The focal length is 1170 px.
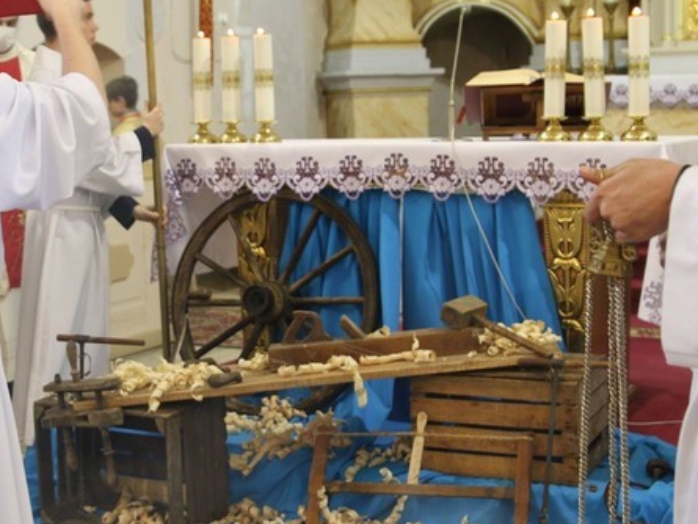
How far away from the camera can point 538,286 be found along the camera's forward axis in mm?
4552

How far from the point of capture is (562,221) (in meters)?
4.46

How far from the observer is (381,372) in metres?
3.88

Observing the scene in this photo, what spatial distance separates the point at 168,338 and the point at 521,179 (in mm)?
1587

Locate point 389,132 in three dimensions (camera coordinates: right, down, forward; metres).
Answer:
(0.35, -1.11, 10.08)

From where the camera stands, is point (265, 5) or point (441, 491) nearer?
point (441, 491)

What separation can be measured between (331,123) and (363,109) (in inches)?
16.1

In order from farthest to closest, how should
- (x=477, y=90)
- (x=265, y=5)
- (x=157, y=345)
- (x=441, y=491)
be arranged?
(x=265, y=5) > (x=157, y=345) > (x=477, y=90) > (x=441, y=491)

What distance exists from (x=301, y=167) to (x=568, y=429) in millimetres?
1581

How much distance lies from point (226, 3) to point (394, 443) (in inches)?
221

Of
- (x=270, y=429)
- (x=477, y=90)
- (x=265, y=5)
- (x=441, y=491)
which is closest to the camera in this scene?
(x=441, y=491)

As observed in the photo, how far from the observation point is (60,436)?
397 centimetres

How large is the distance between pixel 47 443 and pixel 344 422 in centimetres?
112

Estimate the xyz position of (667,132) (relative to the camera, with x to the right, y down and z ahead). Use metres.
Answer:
(2.18, -0.89, 8.12)

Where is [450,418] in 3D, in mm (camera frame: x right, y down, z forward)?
(350, 537, 4029)

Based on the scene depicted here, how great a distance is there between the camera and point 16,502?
8.53 ft

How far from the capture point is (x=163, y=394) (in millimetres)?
3767

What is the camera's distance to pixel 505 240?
15.0 ft

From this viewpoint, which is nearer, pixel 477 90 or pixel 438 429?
pixel 438 429

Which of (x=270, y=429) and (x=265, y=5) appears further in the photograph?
(x=265, y=5)

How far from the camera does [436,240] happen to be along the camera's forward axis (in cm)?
472

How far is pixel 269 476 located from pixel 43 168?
1902 mm

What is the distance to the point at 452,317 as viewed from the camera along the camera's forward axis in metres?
4.15
